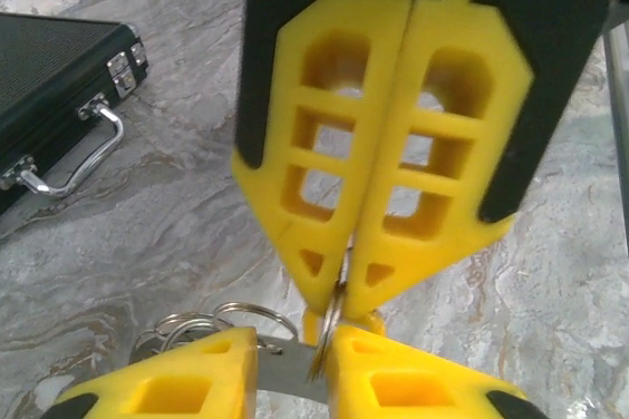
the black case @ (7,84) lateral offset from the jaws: 243 mm left
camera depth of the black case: 375 mm
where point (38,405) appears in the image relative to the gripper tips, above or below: below
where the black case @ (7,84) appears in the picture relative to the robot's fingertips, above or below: above
